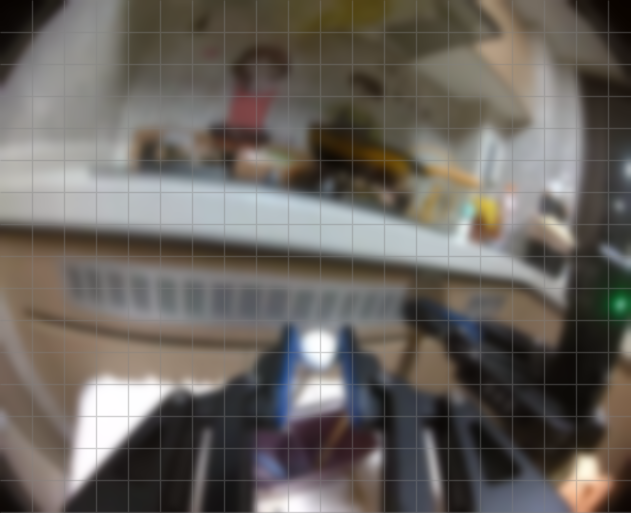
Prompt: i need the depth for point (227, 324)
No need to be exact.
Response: Maybe 30cm.

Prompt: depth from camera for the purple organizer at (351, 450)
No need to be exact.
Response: Close to 26cm.

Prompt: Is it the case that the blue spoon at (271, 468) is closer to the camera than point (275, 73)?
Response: yes

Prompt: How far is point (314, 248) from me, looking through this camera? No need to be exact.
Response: 27cm, roughly.

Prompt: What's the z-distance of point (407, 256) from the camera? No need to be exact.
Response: Around 33cm.

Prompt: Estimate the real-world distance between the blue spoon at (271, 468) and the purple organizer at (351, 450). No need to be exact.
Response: About 11cm.

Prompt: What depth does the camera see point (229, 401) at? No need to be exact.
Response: It's about 6cm away.

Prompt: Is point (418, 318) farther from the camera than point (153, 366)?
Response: no

